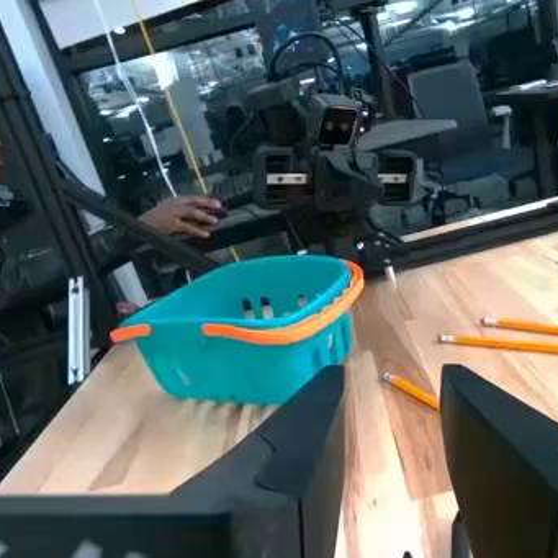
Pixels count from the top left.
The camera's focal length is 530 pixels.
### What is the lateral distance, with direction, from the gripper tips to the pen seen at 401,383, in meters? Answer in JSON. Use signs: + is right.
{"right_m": 0.039}

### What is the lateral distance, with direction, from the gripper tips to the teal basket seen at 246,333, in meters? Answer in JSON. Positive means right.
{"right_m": -0.093}

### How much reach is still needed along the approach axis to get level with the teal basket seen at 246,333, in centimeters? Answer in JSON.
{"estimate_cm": 30.4}

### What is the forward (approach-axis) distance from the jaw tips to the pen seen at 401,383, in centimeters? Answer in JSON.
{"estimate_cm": 32.6}

